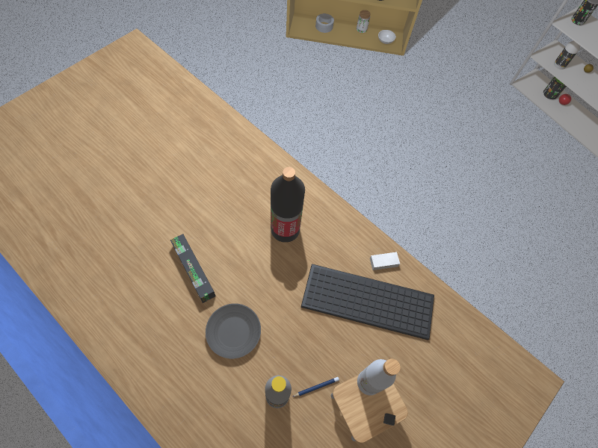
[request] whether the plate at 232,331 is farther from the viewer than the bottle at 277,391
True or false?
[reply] true
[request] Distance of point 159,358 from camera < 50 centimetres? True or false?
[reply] false
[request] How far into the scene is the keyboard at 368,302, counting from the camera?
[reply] 124 centimetres
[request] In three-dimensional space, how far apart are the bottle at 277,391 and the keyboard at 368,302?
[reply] 42 centimetres
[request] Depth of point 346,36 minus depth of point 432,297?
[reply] 135 centimetres
